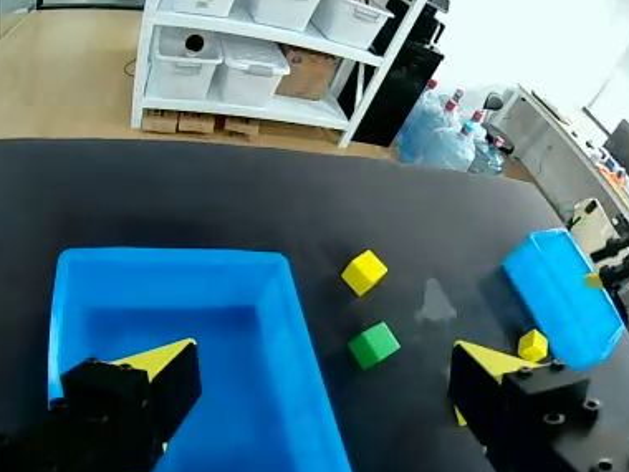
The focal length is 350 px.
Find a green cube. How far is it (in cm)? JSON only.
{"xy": [376, 343], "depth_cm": 29.4}
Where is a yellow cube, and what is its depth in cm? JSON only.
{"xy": [364, 270], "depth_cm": 34.8}
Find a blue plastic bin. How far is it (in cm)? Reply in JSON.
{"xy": [578, 318], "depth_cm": 37.6}
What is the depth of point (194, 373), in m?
0.103
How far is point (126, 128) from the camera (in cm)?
137.6
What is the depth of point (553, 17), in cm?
210.9
